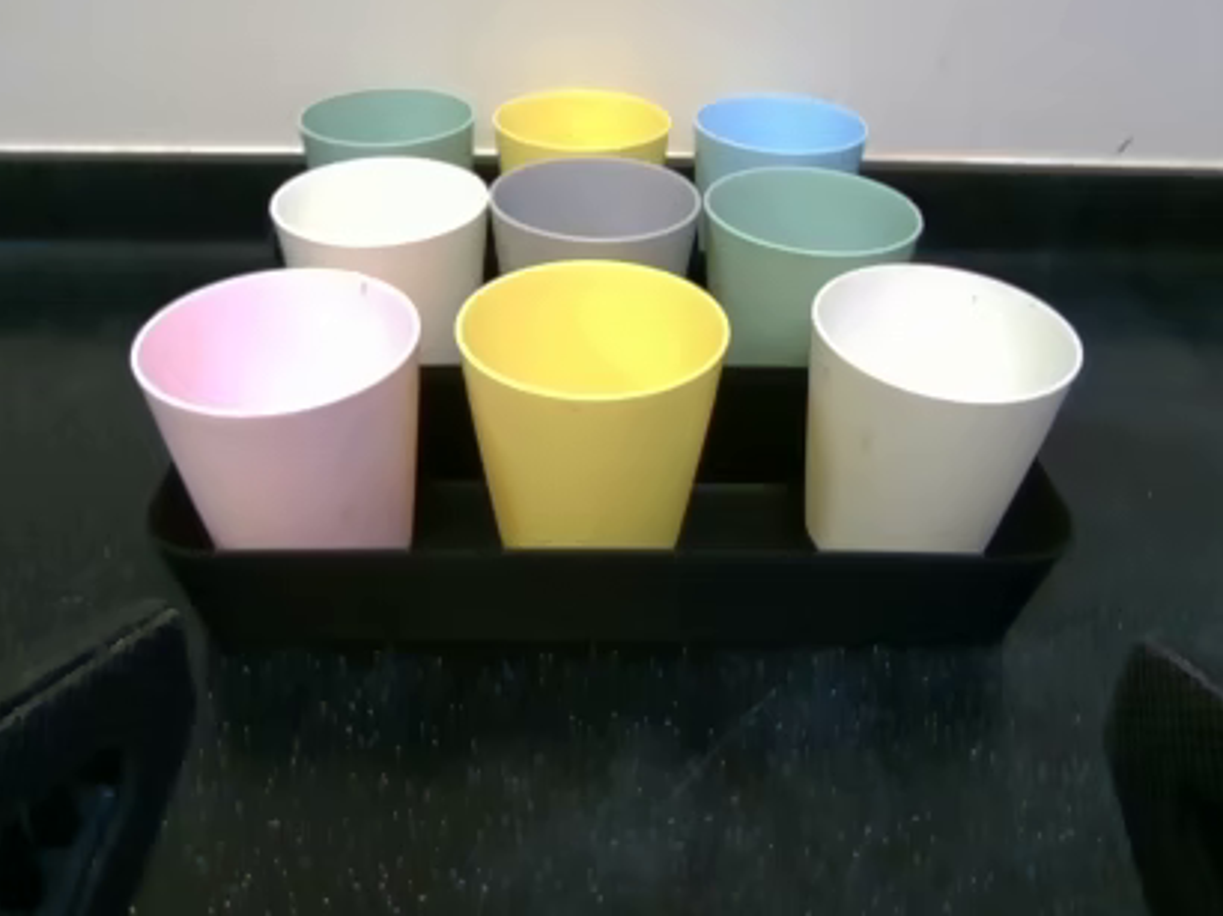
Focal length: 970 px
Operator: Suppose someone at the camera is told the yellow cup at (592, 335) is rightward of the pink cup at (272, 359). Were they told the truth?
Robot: Yes.
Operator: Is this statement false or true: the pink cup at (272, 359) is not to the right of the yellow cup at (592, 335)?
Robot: True.
